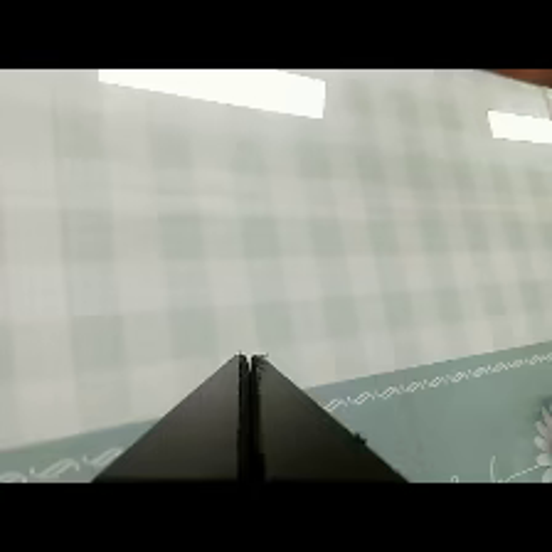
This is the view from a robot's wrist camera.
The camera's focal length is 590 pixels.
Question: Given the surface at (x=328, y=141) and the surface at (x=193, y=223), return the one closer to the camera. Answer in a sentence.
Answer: The surface at (x=193, y=223) is nearer the lens.

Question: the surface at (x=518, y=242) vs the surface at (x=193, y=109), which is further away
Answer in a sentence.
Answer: The surface at (x=518, y=242) is more distant.

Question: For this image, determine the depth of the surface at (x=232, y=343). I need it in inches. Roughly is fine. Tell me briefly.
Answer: Looks like 19 in.

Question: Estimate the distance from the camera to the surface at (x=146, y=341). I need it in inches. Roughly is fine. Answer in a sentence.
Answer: I'd say 17 in.

